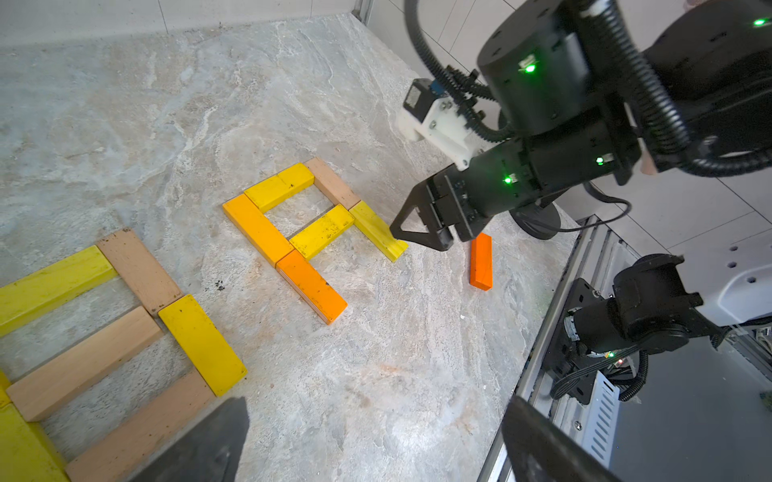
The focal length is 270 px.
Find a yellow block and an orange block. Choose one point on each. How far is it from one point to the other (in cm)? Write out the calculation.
Yellow block: at (213, 357), depth ≈ 23.8 cm
Orange block: at (293, 266), depth ≈ 30.0 cm
Gap in the image plane ≈ 8.8 cm
Depth gap = 30.0 − 23.8 = 6.2 cm
Distance = √(gap in the image plane² + depth gap²) = √(8.8² + 6.2²) = 10.8 cm
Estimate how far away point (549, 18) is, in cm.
14.7
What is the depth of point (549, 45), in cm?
15.1
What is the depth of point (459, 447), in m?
0.29
